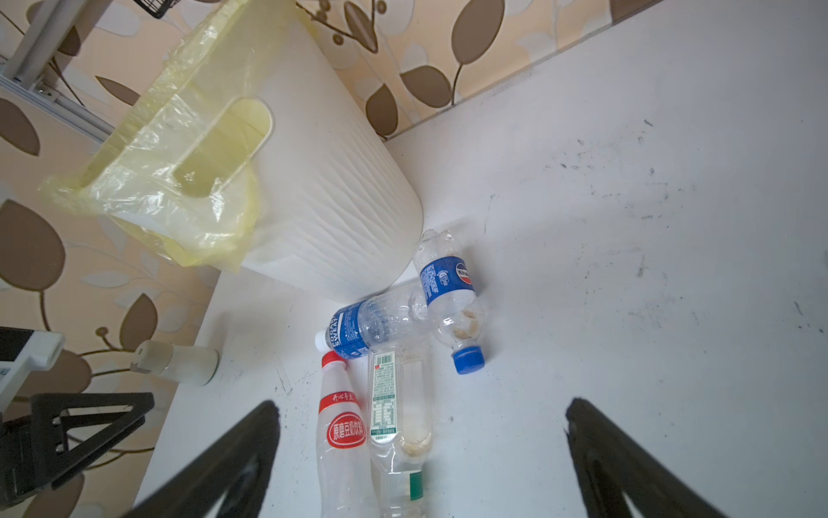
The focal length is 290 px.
Turn the image upside down: which of the blue label near column 444, row 277 or the green-and-white label near column 384, row 391 would now appear lower?

The blue label

A gripper heading camera-right to come level with the white cap near column 320, row 339 halts here. Which error is this, overshot or stopped short?

Overshot

To nest the blue cap near column 470, row 362 onto the white cap near column 320, row 339, which horizontal direction must the blue cap near column 470, row 362 move as the camera sees it: left or right?

Left

Measuring distance in pixels from the image's bottom edge, which of the blue label near column 444, row 277 or the blue cap near column 470, row 362 is closer?

The blue cap

